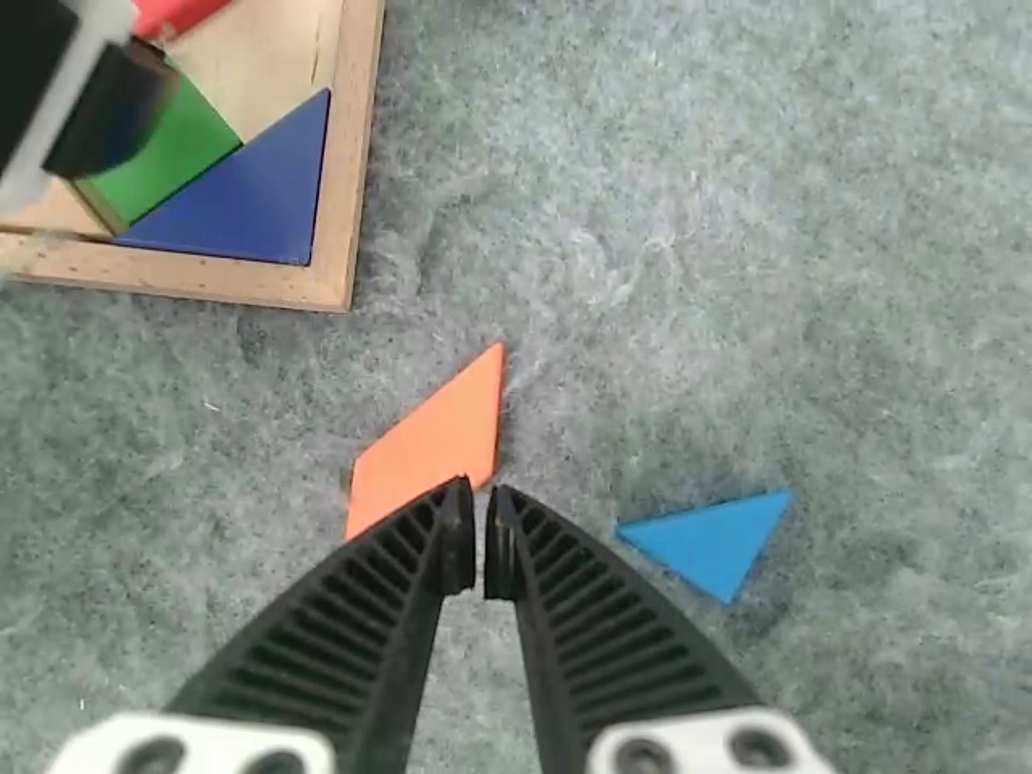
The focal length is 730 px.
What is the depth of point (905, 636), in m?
0.200
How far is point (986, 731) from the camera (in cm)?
19.9
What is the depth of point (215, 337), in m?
0.191
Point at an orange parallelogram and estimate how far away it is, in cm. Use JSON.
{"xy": [432, 439], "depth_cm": 18.5}
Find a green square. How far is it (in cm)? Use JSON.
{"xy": [160, 153], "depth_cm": 18.3}
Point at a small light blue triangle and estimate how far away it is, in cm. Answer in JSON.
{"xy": [711, 539], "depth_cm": 19.2}
